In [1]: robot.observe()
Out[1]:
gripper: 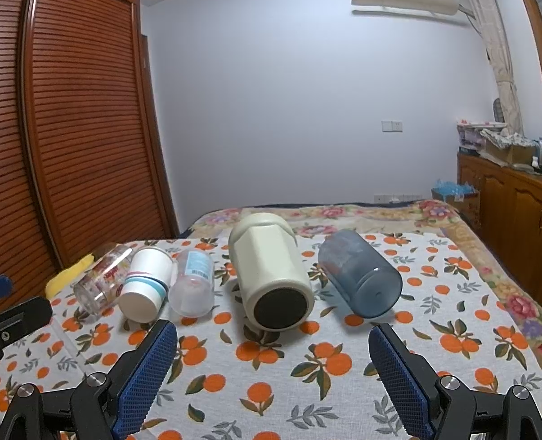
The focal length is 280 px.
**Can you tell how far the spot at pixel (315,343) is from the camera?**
9.7 inches

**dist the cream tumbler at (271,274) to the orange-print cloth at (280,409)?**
4.8 inches

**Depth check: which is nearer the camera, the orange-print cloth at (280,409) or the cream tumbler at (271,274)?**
The orange-print cloth

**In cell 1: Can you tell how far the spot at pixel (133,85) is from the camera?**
45.8 inches

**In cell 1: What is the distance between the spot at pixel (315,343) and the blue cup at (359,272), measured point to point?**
3.3 inches

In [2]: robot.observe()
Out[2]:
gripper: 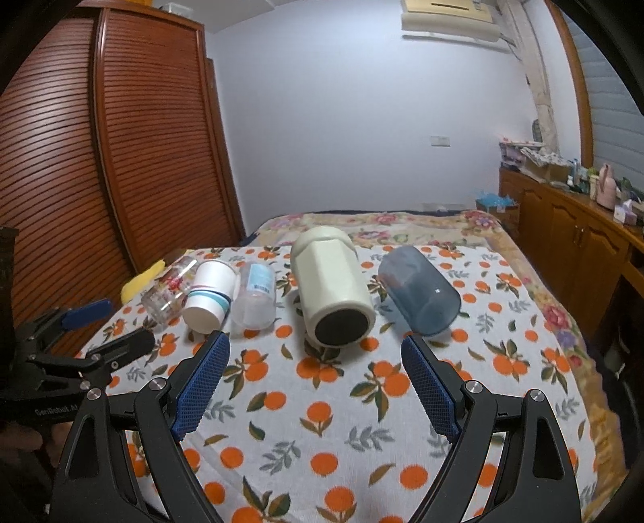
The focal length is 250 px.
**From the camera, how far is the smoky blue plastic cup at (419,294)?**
9.4 inches

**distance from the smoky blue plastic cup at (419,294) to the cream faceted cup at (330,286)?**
3.7 inches

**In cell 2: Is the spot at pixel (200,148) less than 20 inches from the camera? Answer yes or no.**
No

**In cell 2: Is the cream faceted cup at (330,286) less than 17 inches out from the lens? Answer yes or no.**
Yes

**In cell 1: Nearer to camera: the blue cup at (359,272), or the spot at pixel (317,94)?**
The blue cup at (359,272)

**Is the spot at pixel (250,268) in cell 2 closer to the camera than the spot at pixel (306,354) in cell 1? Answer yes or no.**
No

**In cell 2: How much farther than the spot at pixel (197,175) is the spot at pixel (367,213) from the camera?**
15.1 inches

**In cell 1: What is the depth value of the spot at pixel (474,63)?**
62.9 inches

